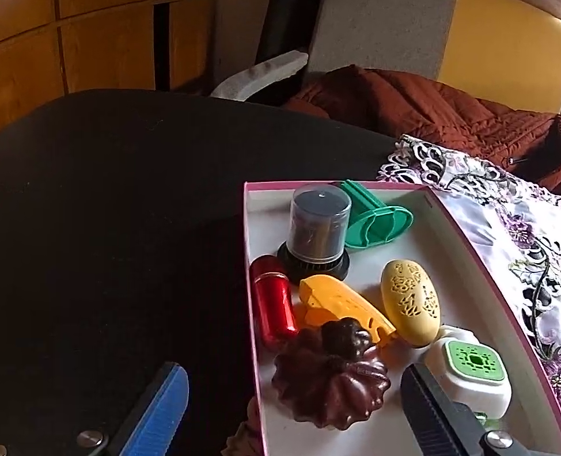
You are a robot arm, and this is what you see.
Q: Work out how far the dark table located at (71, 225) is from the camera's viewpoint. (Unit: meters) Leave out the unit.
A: 0.31
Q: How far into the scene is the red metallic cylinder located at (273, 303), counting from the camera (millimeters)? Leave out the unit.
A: 222
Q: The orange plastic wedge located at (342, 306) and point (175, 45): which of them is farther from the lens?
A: point (175, 45)
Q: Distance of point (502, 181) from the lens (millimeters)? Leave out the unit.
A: 423
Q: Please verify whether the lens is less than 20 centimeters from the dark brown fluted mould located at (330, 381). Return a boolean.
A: true
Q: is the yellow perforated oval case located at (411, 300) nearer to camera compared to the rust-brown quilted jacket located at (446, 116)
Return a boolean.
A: true
